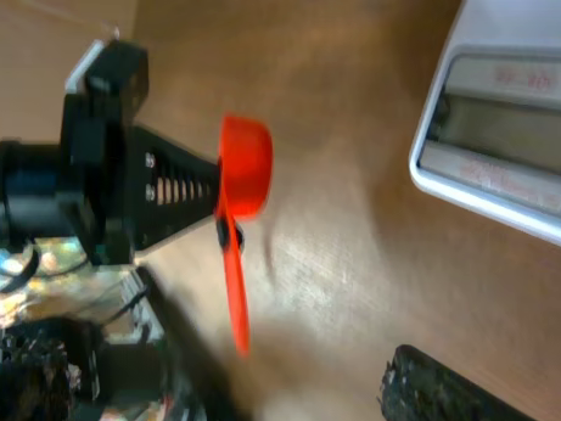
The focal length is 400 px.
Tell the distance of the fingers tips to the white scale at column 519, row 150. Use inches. approx 5.6 in
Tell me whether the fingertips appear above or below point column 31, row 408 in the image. The fingertips appear above point column 31, row 408 in the image.
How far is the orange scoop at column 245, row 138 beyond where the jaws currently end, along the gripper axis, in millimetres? That'd be 138 mm.
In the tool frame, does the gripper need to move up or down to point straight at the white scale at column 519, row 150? It's up.
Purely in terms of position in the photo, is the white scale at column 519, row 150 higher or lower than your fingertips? The white scale at column 519, row 150 is higher in the photo.
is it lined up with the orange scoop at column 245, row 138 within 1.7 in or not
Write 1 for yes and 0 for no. 1
